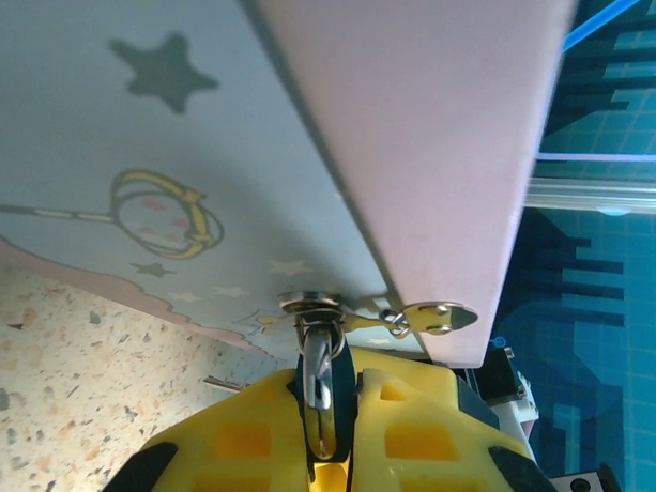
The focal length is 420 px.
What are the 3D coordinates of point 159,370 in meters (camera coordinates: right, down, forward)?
(-0.055, 0.041, 0.135)

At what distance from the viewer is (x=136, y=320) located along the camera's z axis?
12.3 centimetres

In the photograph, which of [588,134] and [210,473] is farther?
[588,134]

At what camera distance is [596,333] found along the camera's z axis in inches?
24.84

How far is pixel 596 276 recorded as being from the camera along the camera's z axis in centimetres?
66.3

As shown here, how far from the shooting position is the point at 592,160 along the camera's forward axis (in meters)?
0.66

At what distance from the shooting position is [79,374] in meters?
0.11

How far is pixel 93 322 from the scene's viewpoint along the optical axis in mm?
110

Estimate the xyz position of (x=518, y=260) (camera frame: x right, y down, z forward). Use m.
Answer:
(0.325, 0.025, 0.710)

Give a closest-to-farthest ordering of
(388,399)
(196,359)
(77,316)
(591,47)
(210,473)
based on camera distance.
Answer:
1. (210,473)
2. (388,399)
3. (77,316)
4. (196,359)
5. (591,47)

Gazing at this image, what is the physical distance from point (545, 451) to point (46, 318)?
2.210ft

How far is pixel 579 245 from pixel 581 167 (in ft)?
0.42

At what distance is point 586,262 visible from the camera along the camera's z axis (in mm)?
676

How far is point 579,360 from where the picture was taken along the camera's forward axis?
2.040ft

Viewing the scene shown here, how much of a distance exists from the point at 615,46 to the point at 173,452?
61.1cm

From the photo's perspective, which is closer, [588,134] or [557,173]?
[588,134]

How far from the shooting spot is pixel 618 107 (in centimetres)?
55.7

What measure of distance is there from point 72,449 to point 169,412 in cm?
3.7

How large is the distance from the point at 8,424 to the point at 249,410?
61mm

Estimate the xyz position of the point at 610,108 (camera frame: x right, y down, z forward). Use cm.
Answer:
(38.3, -18.7, 56.2)

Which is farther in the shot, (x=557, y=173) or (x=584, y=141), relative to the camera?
(x=557, y=173)

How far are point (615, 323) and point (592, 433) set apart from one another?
167 mm

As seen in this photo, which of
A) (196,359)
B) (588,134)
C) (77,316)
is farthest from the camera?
(588,134)
